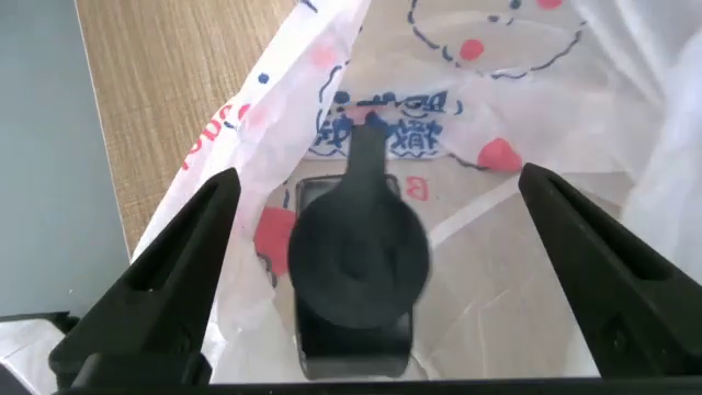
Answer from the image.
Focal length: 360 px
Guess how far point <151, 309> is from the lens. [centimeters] It's about 7.0 cm away.
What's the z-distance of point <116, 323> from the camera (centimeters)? That's 6.7 cm.
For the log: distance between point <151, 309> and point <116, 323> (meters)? Best guess: 0.006 m.
